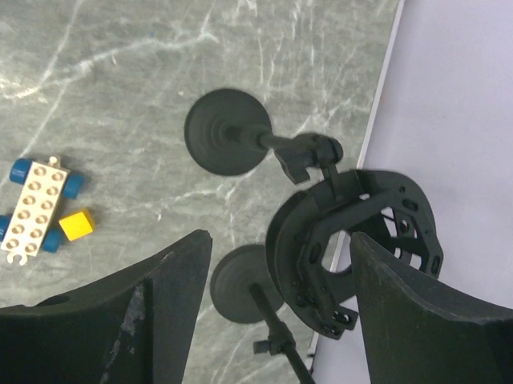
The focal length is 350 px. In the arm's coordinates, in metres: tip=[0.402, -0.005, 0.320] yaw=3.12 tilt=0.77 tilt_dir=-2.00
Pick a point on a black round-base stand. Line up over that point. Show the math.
Black round-base stand: pixel (244, 294)
Going straight down, the gripper lands at: (199, 165)
Error right in the image: about 0.052 m
Error up in the image: about -0.178 m
Image right, in the arm's axes = (cos(yaw), sin(yaw)) = (cos(3.12), sin(3.12)) = (-1.000, 0.022)
Image up, in the arm's axes = (-sin(yaw), cos(yaw)) = (-0.022, -1.000)
Move = error right * image right + error up * image up = 0.052 * (-1.000, 0.022) + (-0.178) * (-0.022, -1.000) = (-0.048, 0.179) m
Target = tip + move = (0.402, -0.005) + (-0.048, 0.179) = (0.354, 0.174) m
Distance to move = sqrt((-0.048)^2 + 0.179^2) = 0.185 m
Lined up already (within 0.02 m)? 0.185 >= 0.02, so no
